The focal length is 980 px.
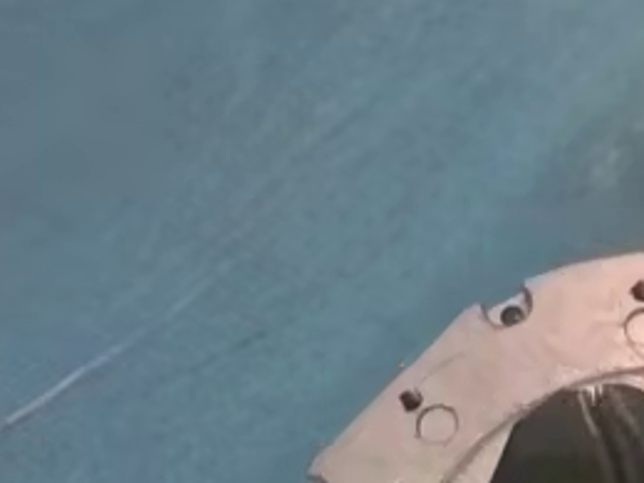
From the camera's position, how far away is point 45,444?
187 millimetres

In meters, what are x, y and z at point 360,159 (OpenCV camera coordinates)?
(0.009, -0.018, 0.226)

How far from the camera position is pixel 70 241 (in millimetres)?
229

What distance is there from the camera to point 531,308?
0.120 meters

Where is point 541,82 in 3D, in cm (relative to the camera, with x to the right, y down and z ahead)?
(5.2, -3.8, 23.3)

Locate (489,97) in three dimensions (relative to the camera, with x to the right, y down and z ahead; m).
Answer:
(0.040, -0.034, 0.232)

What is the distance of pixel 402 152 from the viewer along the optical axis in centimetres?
22.5

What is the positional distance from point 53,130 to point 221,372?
10.1 centimetres

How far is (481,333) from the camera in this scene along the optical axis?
0.121 meters

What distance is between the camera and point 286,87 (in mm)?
253

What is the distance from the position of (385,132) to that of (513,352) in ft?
0.397

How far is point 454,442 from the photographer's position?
0.113 meters

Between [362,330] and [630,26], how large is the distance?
0.113 m

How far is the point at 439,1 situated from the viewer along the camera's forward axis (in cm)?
26.8

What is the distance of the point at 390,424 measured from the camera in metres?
0.119

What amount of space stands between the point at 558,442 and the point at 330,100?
0.174m
